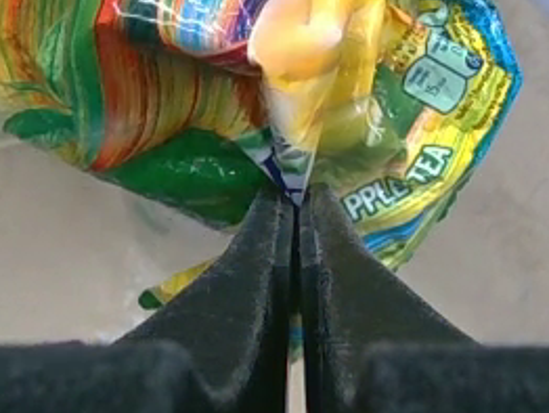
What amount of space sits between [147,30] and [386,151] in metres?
0.05

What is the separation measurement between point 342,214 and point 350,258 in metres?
0.02

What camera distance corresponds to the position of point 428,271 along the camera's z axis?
1.819 ft

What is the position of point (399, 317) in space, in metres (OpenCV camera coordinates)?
(0.013, 0.011, 0.087)

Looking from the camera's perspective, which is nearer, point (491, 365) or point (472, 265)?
point (491, 365)

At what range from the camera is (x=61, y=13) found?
0.13 metres

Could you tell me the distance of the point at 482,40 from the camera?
0.532 ft

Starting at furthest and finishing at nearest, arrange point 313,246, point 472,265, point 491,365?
point 472,265 → point 313,246 → point 491,365

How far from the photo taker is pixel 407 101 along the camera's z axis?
0.510 ft

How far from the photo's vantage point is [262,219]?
124mm

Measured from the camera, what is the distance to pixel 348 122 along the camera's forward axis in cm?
13.8

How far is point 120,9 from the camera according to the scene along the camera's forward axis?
0.411ft

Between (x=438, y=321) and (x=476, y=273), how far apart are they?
491 mm

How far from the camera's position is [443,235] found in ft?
1.85

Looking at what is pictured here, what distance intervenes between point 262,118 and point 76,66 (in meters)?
0.03

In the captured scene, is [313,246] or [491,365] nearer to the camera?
[491,365]

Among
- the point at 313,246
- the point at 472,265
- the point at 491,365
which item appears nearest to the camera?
the point at 491,365

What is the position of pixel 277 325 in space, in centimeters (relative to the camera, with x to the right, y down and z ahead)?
(0.0, 1.2, 8.6)

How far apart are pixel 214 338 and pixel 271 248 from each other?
3.0 centimetres

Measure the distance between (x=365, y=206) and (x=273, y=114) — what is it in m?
0.03

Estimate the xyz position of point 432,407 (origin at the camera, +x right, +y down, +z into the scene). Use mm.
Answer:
(6, 8, 34)

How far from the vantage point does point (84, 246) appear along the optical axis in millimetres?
500
